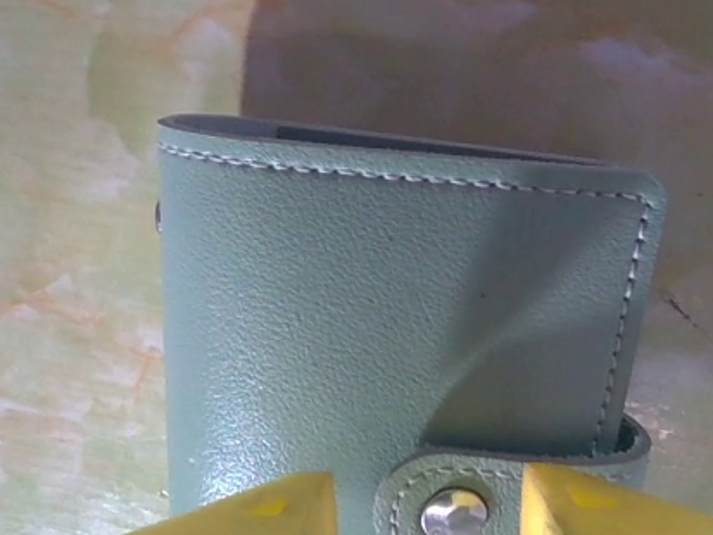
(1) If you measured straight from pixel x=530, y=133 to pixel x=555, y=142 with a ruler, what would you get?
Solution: 0.4 cm
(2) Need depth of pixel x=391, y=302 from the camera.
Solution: 9.4 cm
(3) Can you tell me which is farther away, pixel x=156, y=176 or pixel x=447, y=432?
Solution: pixel x=156, y=176
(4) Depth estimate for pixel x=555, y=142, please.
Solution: 10.5 cm
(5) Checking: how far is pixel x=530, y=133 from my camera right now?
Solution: 10.5 cm
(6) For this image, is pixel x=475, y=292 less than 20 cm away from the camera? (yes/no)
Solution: yes
